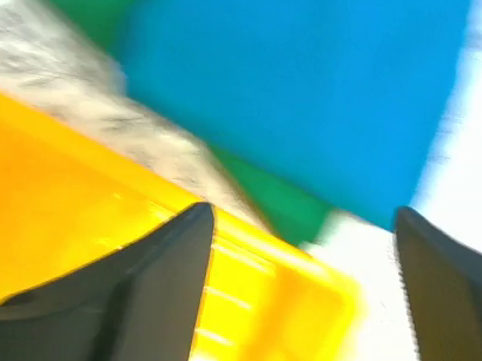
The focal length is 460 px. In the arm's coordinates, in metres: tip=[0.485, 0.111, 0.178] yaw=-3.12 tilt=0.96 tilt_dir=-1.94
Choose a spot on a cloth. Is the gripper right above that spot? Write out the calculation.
Cloth: pixel (296, 30)
Where the gripper would land: (183, 183)
Offset right in the picture ≈ 0.056 m
Offset up in the picture ≈ 0.093 m
Picture right, in the arm's axes = (cos(yaw), sin(yaw)) = (cos(-3.12), sin(-3.12)) = (-1.000, -0.022)
Picture up, in the arm's axes = (-sin(yaw), cos(yaw)) = (0.022, -1.000)
Move = offset right · picture right + offset up · picture up = 0.056 · (-1.000, -0.022) + 0.093 · (0.022, -1.000) = (-0.054, -0.094) m
Target = tip + move = (0.485, 0.111) + (-0.054, -0.094) = (0.431, 0.017) m
Length of the move = √((-0.054)² + (-0.094)²) = 0.108 m
Lined up (within 0.02 m)? 0.108 ≥ 0.02, so no
